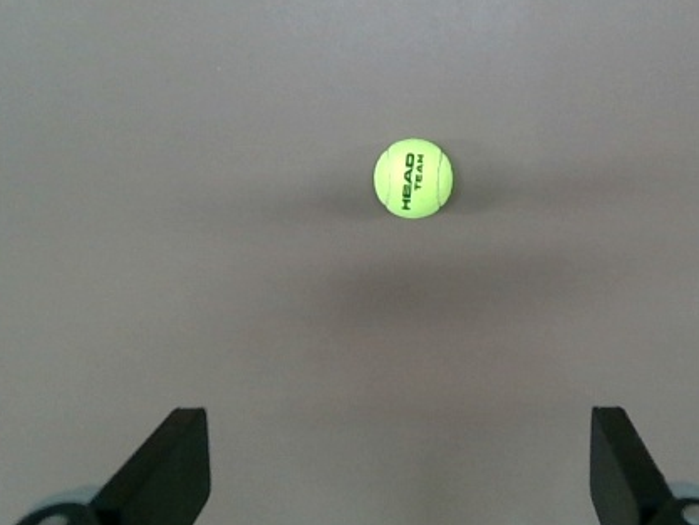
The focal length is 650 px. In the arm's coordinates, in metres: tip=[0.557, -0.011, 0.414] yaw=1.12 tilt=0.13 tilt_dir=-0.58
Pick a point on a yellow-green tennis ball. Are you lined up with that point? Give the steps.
Yellow-green tennis ball: pixel (413, 171)
Going straight down, the gripper lands at: (437, 151)
Gap right in the picture ~ -0.019 m
Gap up in the picture ~ -0.013 m
Picture right, in the arm's axes = (cos(yaw), sin(yaw)) = (cos(1.12), sin(1.12)) = (0.436, 0.900)
Picture up, in the arm's axes = (-sin(yaw), cos(yaw)) = (-0.900, 0.436)
Move = gap right * picture right + gap up * picture up = -0.019 * (0.436, 0.900) + (-0.013) * (-0.900, 0.436) = (0.003, -0.023) m
Goal = tip + move = (0.557, -0.011) + (0.003, -0.023) = (0.560, -0.034) m
Distance to move = sqrt(0.003**2 + (-0.023)**2) = 0.023 m
Lined up (within 0.02 m)? 0.023 >= 0.02, so no
